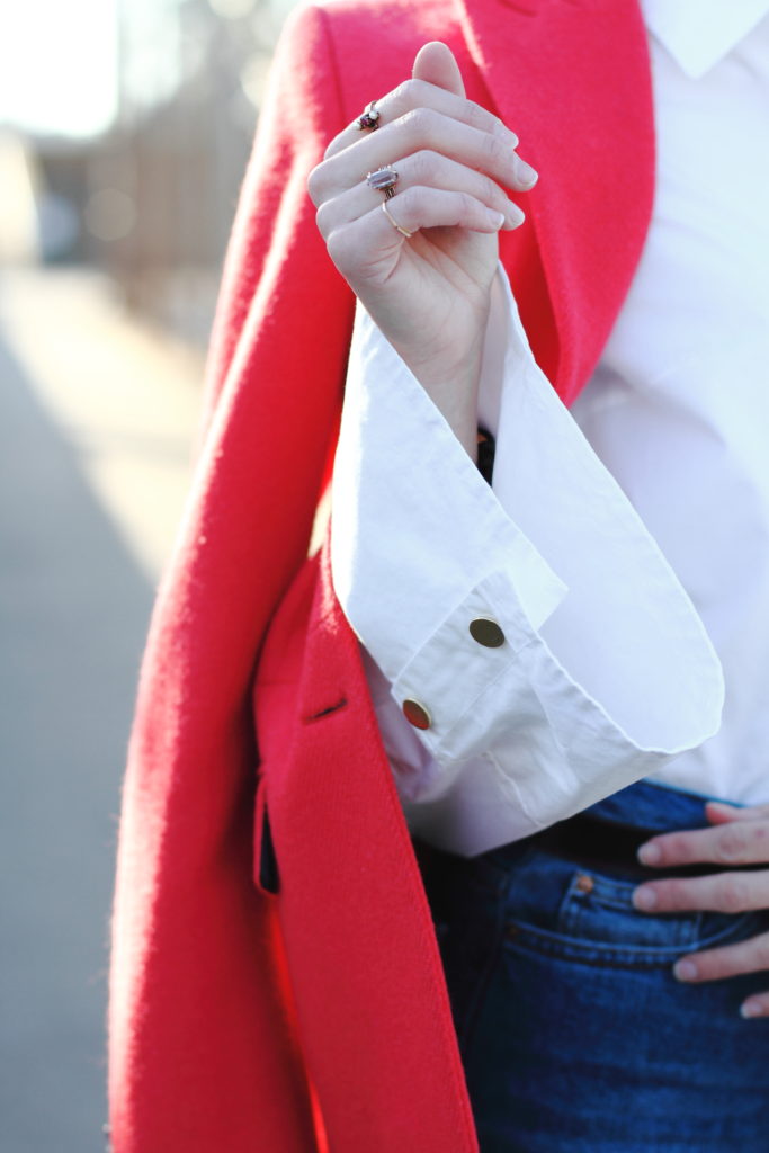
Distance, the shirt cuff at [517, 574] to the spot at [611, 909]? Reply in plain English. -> roughly 19 centimetres
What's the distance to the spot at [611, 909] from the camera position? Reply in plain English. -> Approximately 80 centimetres.
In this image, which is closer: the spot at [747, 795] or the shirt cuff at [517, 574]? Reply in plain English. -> It's the shirt cuff at [517, 574].
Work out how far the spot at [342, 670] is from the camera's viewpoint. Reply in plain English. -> Estimated at 74 centimetres.
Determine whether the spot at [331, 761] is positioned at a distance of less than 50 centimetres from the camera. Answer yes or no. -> no
